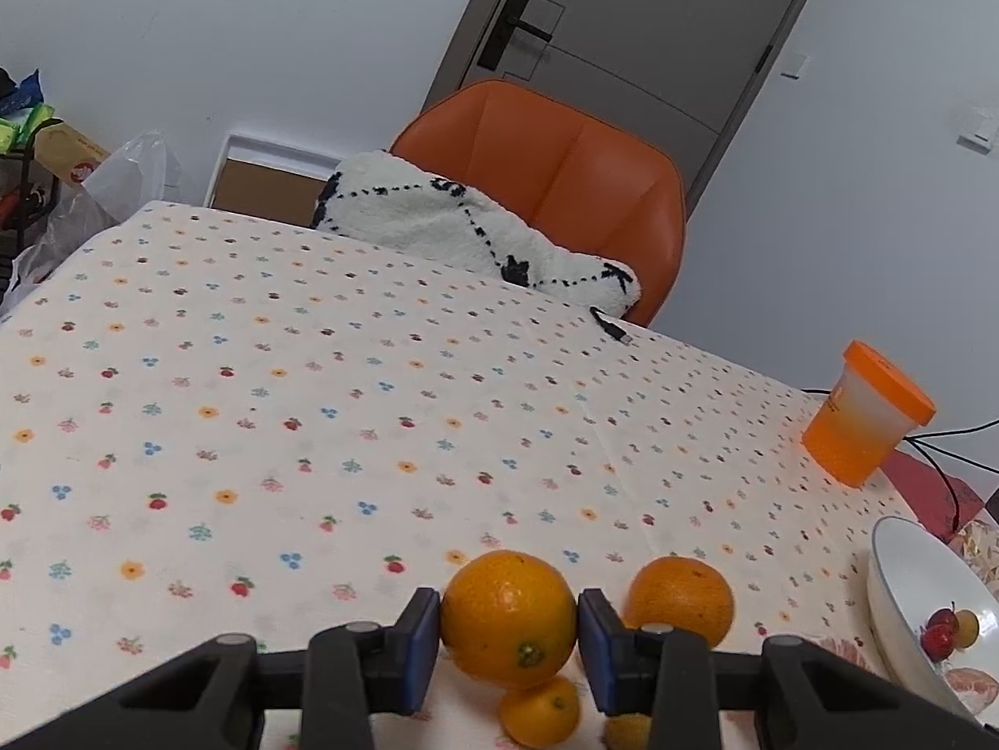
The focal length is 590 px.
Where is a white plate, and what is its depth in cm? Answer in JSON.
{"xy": [916, 575], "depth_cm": 35.6}
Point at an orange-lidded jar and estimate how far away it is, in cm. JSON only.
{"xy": [877, 403], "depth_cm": 42.9}
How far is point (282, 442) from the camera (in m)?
0.230
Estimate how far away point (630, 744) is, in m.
0.174
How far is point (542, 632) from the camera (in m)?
0.139
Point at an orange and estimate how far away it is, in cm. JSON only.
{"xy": [507, 621], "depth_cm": 13.8}
